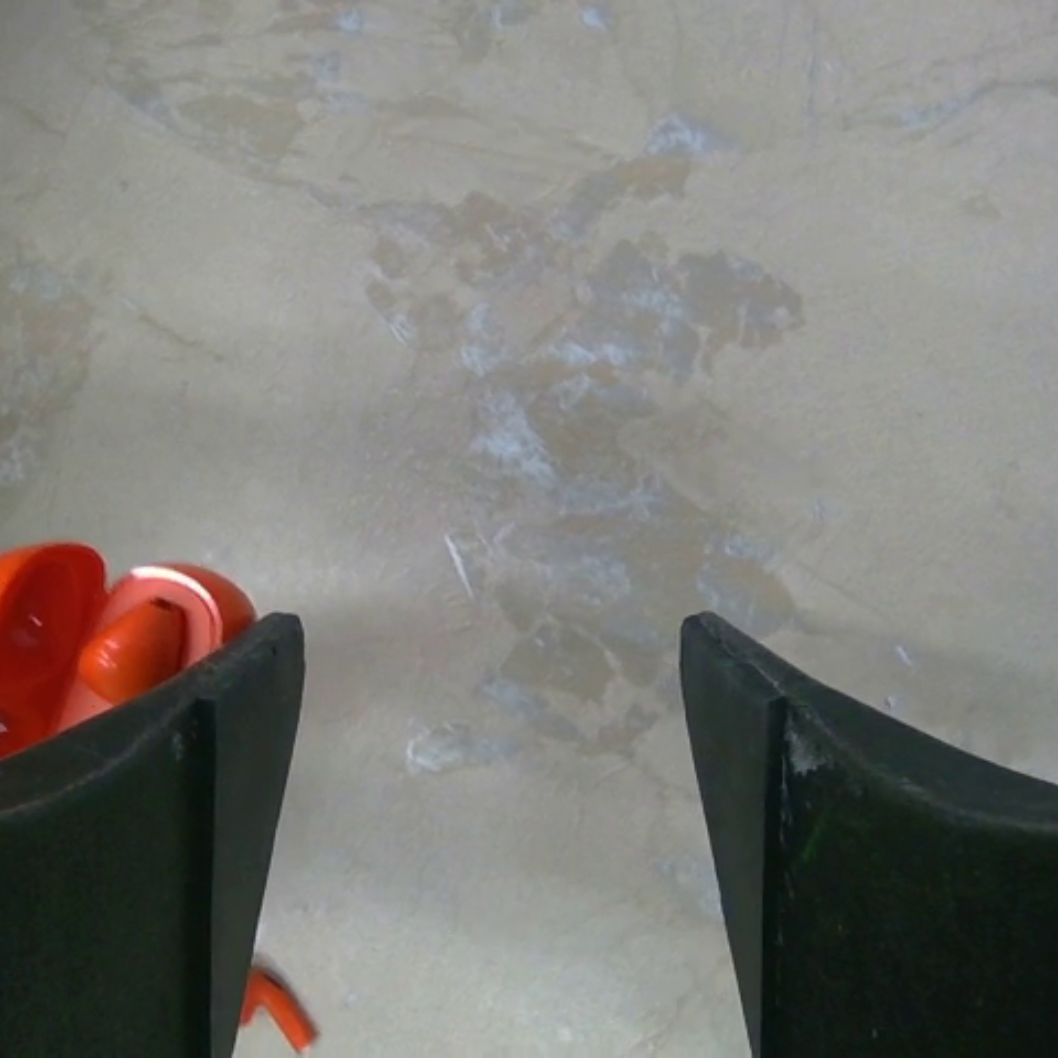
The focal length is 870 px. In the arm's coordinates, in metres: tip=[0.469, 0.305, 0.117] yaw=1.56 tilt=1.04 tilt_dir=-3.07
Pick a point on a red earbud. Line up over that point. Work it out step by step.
Red earbud: at (142, 635)
Going straight down, the gripper lands at: (542, 643)
Gap right in the image: about -0.046 m
Gap up in the image: about -0.001 m
Image right, in the arm's axes = (cos(yaw), sin(yaw)) = (cos(1.56), sin(1.56)) = (0.011, 1.000)
Image up, in the arm's axes = (-sin(yaw), cos(yaw)) = (-1.000, 0.011)
Move = gap right * image right + gap up * image up = -0.046 * (0.011, 1.000) + (-0.001) * (-1.000, 0.011) = (0.000, -0.046) m
New position = tip + move = (0.469, 0.305) + (0.000, -0.046) = (0.469, 0.259) m
Length of the move = sqrt(0.000^2 + (-0.046)^2) = 0.046 m
Lined up before moving (within 0.02 m)? 0.046 >= 0.02, so no
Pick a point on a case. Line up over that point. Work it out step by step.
Case: at (20, 651)
Going straight down, the gripper lands at: (542, 643)
Gap right in the image: about -0.063 m
Gap up in the image: about -0.004 m
Image right, in the arm's axes = (cos(yaw), sin(yaw)) = (cos(1.56), sin(1.56)) = (0.011, 1.000)
Image up, in the arm's axes = (-sin(yaw), cos(yaw)) = (-1.000, 0.011)
Move = gap right * image right + gap up * image up = -0.063 * (0.011, 1.000) + (-0.004) * (-1.000, 0.011) = (0.003, -0.063) m
New position = tip + move = (0.469, 0.305) + (0.003, -0.063) = (0.472, 0.242) m
Length of the move = sqrt(0.003^2 + (-0.063)^2) = 0.063 m
Lined up before moving (within 0.02 m)? 0.063 >= 0.02, so no
